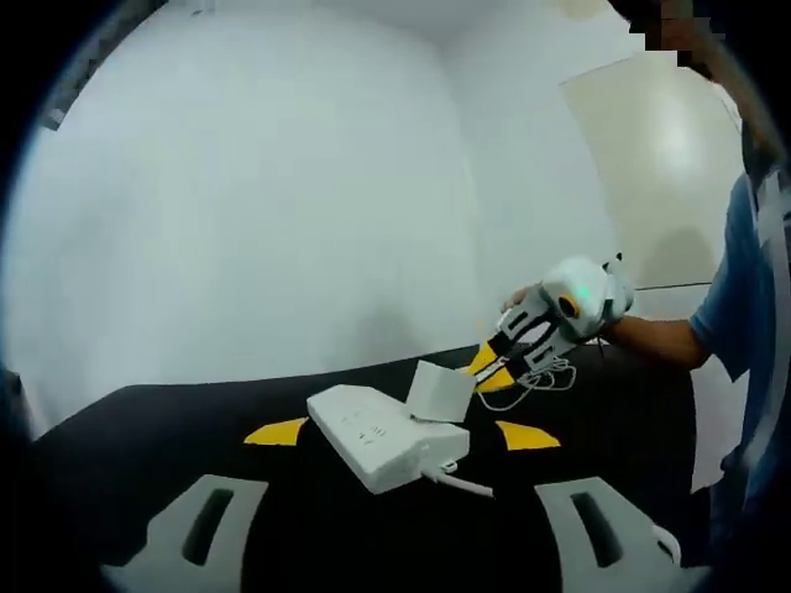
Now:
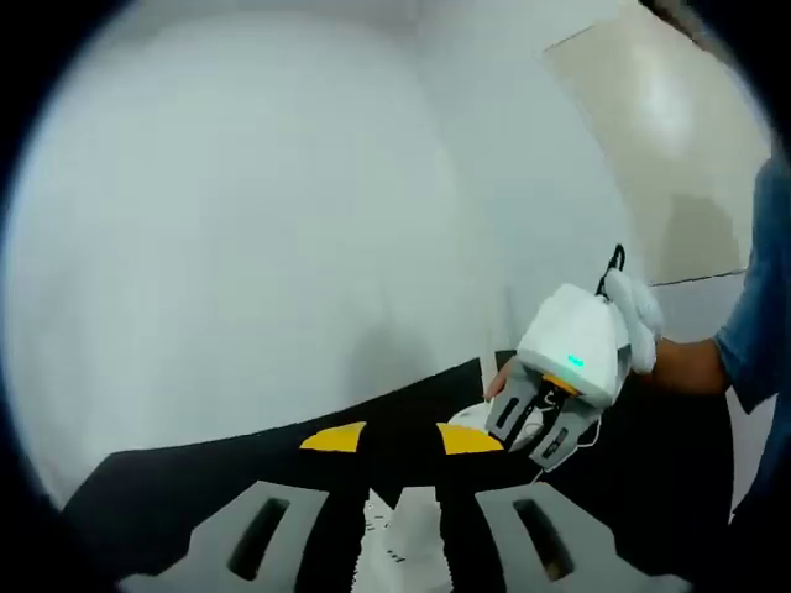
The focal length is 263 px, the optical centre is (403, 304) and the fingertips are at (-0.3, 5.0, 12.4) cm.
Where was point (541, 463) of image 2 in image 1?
[531, 366]
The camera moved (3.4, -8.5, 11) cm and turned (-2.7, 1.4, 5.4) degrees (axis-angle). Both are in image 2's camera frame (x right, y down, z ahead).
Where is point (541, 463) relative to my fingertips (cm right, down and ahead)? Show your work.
Same point in image 1: (531, 366)
Lens distortion: too large to triangulate
Estimated depth ≈ 15.1 cm
Right of the camera ≈ 10.5 cm
Down from the camera ≈ 12.1 cm
From the fingertips = (right, down, depth) - fingertips = (10.5, 12.1, 15.1) - (-0.3, 5.0, 12.4) = (10.8, 7.1, 2.7) cm
Between the fingers? no
